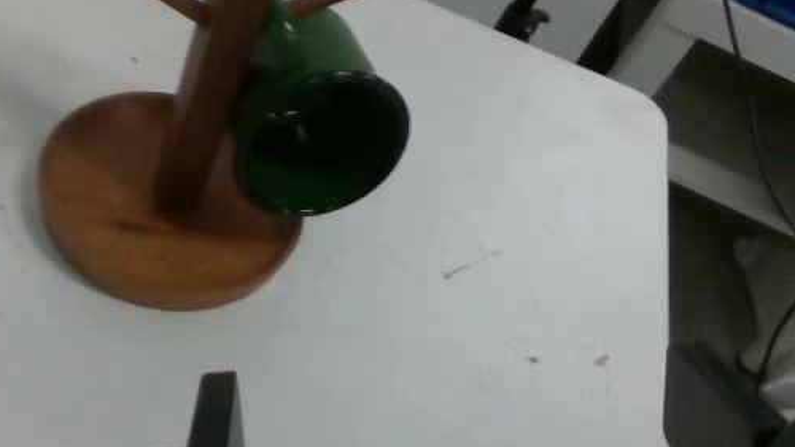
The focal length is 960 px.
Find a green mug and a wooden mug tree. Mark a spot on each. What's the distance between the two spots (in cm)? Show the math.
Green mug: pixel (317, 123), depth ≈ 53.6 cm
Wooden mug tree: pixel (148, 213), depth ≈ 51.9 cm
Gap in the image plane ≈ 10.5 cm
Depth gap = 53.6 - 51.9 = 1.7 cm
Straight-line distance = sqrt(gap in the image plane^2 + depth gap^2) = sqrt(10.5^2 + 1.7^2) = 10.6 cm
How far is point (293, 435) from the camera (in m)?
0.477
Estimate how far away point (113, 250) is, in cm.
49.6
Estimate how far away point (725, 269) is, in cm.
150.4
